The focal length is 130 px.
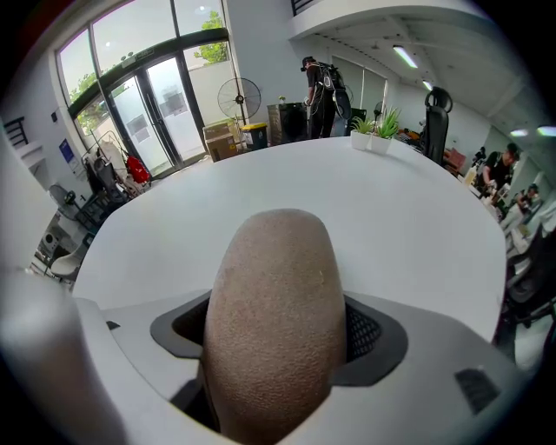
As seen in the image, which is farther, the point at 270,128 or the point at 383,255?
the point at 270,128

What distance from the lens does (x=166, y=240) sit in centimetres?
16.0

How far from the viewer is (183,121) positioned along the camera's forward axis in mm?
1897

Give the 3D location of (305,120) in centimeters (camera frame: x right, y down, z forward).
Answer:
(56.4, -199.3, 205.9)

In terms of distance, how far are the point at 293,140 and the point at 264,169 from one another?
2.552m

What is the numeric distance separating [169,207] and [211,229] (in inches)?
5.50

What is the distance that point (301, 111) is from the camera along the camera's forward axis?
6.262 ft

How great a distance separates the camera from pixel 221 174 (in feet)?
0.863

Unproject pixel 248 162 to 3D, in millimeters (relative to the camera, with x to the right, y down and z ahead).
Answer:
(-61, -145, 280)

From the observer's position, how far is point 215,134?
2074 mm

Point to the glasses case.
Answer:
[274, 328]

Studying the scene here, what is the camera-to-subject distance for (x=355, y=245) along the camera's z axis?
0.402ft

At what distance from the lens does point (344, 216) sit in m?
0.149

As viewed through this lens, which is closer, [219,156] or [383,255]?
[383,255]

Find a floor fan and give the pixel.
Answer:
(239, 95)

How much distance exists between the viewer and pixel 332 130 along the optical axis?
261.1cm

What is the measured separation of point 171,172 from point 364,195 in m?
3.500

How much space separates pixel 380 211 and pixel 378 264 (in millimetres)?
80

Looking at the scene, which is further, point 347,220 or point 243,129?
point 243,129
